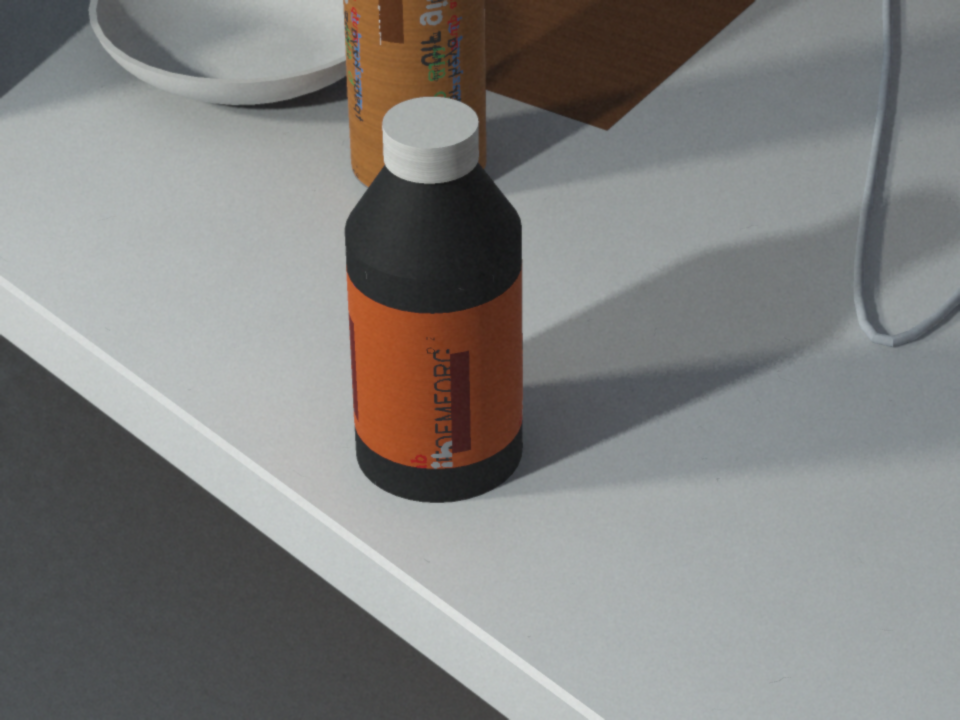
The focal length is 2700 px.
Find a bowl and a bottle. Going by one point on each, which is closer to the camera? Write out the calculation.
Bowl: pixel (226, 46), depth ~ 113.1 cm
Bottle: pixel (435, 312), depth ~ 85.4 cm
Depths: 85.4 < 113.1
Closer to the camera: bottle
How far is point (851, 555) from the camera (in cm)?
87.9
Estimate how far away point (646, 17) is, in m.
1.15
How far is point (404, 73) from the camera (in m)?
1.00
